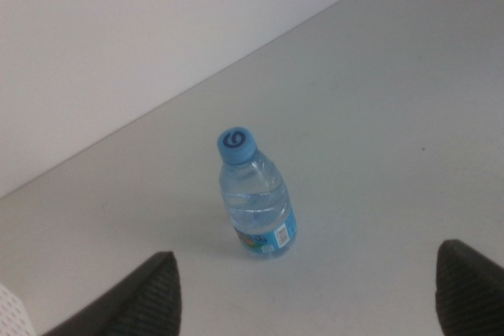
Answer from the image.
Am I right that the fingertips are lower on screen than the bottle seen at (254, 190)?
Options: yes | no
yes
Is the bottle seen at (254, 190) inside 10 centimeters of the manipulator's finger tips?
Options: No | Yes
No
